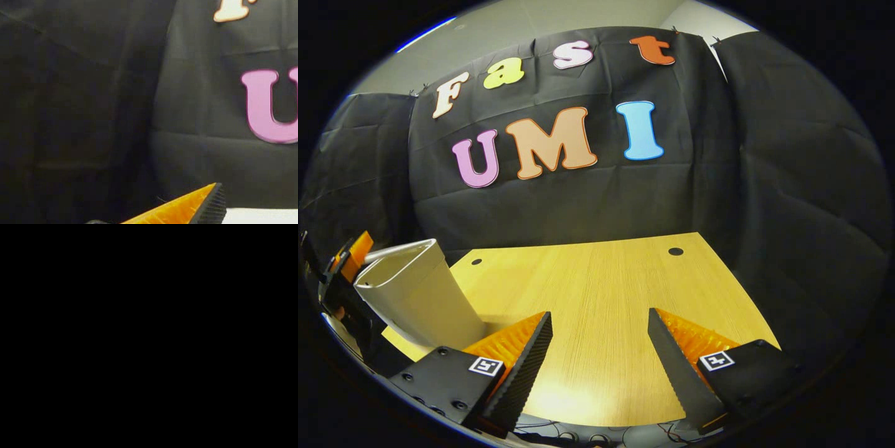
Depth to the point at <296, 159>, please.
roughly 701 mm
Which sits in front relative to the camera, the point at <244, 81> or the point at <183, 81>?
the point at <244, 81>
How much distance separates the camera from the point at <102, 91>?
roughly 867 mm
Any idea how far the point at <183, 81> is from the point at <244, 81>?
roughly 283 mm
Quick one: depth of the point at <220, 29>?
roughly 948 mm
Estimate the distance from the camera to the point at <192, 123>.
roughly 995 mm
